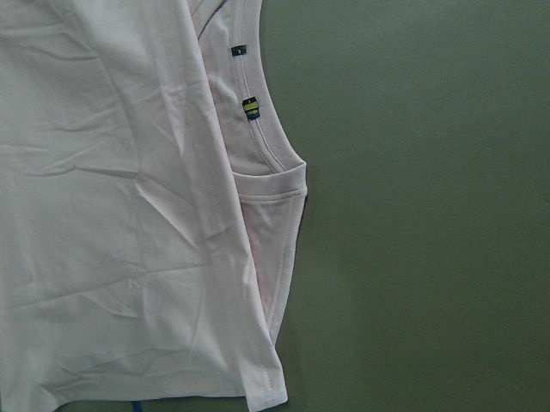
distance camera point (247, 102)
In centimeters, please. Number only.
32.3

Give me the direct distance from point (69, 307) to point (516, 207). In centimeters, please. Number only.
38.0

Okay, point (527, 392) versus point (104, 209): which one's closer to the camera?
point (527, 392)

